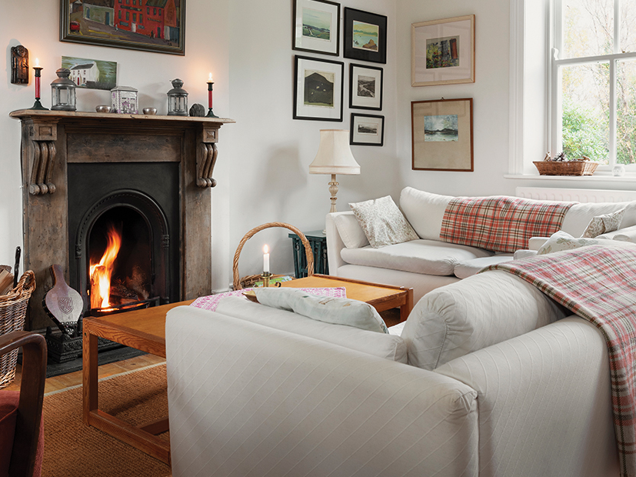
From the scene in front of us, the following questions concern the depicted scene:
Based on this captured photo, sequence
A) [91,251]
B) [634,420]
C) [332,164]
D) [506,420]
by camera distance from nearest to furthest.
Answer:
1. [506,420]
2. [634,420]
3. [91,251]
4. [332,164]

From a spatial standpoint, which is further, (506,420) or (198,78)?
(198,78)

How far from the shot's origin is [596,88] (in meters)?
5.26

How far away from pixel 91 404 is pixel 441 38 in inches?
173

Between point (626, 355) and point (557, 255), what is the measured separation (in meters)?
0.40

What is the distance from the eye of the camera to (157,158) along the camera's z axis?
410cm

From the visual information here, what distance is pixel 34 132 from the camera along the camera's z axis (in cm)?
342

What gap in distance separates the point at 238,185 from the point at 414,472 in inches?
150

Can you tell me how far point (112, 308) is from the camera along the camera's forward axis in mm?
4061

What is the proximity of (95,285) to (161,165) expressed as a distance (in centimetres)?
86

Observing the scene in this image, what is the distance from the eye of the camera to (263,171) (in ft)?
16.6

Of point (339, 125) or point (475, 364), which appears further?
point (339, 125)

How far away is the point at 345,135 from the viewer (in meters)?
5.05

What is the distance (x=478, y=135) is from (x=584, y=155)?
882mm

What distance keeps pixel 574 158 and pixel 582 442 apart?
14.0ft

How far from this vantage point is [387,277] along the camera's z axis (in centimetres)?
444

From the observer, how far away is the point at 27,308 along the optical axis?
139 inches

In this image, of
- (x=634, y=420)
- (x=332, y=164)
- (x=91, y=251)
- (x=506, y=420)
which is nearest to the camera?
(x=506, y=420)

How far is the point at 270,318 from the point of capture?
5.98 ft

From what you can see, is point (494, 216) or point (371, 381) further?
point (494, 216)

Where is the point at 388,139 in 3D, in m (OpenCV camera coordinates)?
(0.66, -0.93, 6.12)

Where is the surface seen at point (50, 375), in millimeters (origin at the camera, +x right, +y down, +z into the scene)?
(-1365, 701, 3341)

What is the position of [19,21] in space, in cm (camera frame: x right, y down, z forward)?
(-159, -116, 351)
